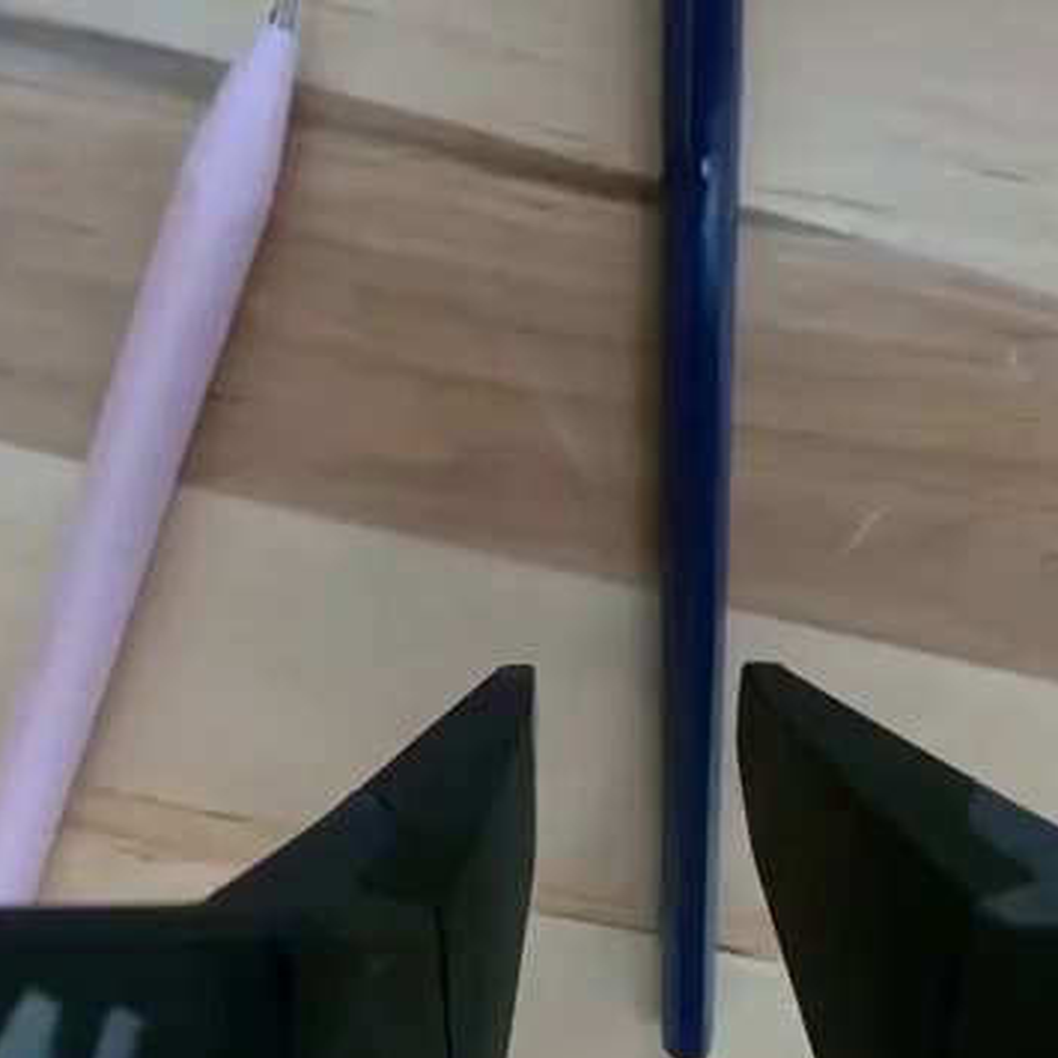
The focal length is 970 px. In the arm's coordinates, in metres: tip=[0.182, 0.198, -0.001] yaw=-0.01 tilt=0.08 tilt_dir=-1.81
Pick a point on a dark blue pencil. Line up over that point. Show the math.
Dark blue pencil: at (689, 508)
Where the gripper would land: (645, 645)
Gap right in the image ≈ 0.004 m
Gap up in the image ≈ 0.020 m
Image right, in the arm's axes = (cos(yaw), sin(yaw)) = (cos(-0.01), sin(-0.01)) = (1.000, -0.010)
Image up, in the arm's axes = (-sin(yaw), cos(yaw)) = (0.010, 1.000)
Move = gap right × image right + gap up × image up = 0.004 × (1.000, -0.010) + 0.020 × (0.010, 1.000) = (0.004, 0.020) m
Target = tip + move = (0.182, 0.198) + (0.004, 0.020) = (0.186, 0.218) m
Length of the move = √(0.004² + 0.020²) = 0.02040 m
Lined up before moving (within 0.02 m)? 0.02040 ≥ 0.02, so no
